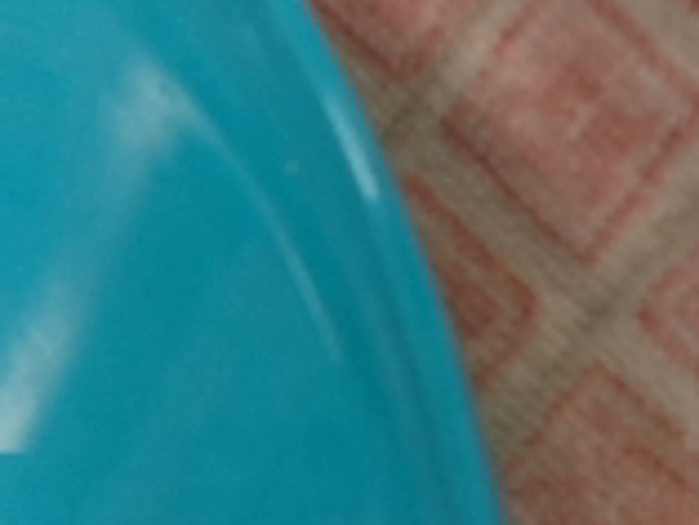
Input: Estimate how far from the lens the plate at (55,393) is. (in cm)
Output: 12.9 cm.
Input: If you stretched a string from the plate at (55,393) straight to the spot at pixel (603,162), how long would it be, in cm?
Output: 5.6 cm.
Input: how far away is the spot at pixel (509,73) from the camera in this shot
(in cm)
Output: 11.1 cm.
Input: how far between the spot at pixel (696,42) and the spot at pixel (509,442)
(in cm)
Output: 3.7 cm.
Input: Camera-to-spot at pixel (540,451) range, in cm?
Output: 11.4 cm.
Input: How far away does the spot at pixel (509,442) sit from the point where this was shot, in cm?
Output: 11.5 cm.
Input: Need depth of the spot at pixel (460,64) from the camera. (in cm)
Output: 11.3 cm.
